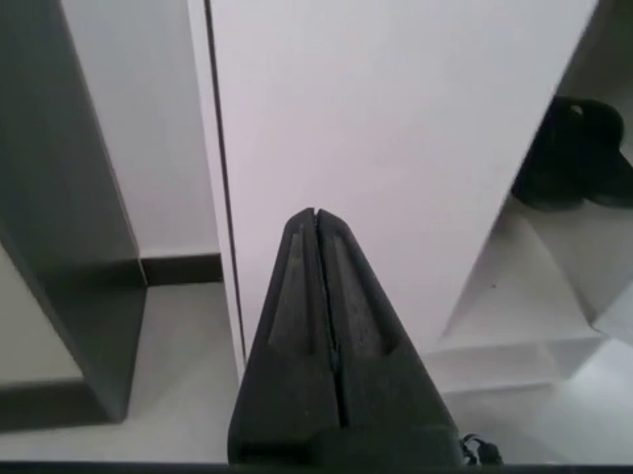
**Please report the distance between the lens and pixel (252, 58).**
24.9cm.

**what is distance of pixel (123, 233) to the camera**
59.1cm.

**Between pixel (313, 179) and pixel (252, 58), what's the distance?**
9.7cm.

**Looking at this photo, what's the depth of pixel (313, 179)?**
31.5cm.

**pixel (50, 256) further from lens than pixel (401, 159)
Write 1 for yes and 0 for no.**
1

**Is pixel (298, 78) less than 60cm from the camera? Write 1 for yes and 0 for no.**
1

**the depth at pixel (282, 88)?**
26.5cm.

